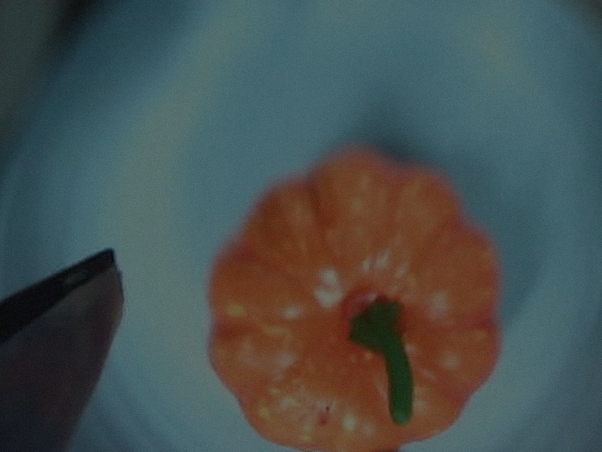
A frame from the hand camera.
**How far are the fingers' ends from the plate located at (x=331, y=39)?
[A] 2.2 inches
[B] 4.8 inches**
B

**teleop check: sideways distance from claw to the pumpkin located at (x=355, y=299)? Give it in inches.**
0.2 inches to the left

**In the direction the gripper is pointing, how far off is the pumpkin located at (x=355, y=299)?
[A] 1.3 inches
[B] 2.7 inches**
A

